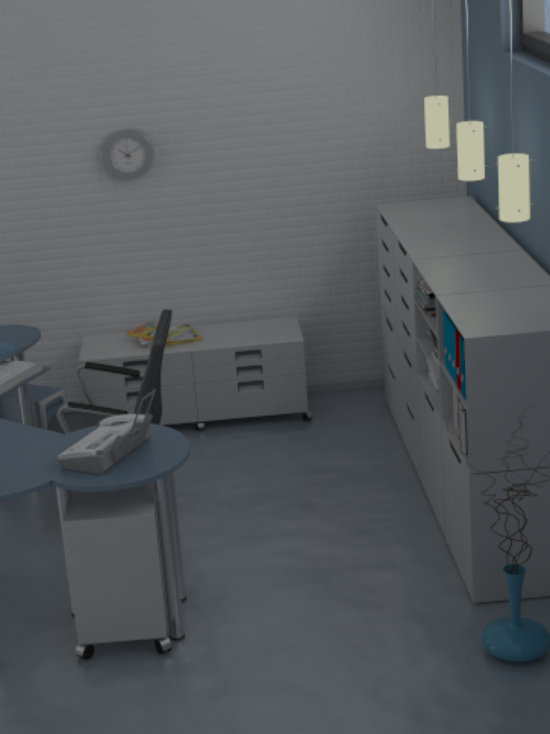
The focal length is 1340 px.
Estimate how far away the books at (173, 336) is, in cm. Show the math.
Edge pixels: (140, 339), (202, 337)
Physical size ≈ 34.9 cm
Size in the image = sqrt((202 - 140)^2 + (339 - 337)^2) = 62 px
Distance = focal length * physical size / size in the image = 1340 * 34.9 / 62 = 754.3 cm
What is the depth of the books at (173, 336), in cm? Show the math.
Edge pixels: (134, 331), (198, 332)
Physical size ≈ 35.9 cm
Size in the image = sqrt((198 - 134)^2 + (332 - 331)^2) = 64 px
Distance = focal length * physical size / size in the image = 1340 * 35.9 / 64 = 751.7 cm
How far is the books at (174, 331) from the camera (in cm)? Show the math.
Edge pixels: (126, 334), (200, 336)
Physical size ≈ 41.5 cm
Size in the image = sqrt((200 - 126)^2 + (336 - 334)^2) = 74 px
Distance = focal length * physical size / size in the image = 1340 * 41.5 / 74 = 751.5 cm
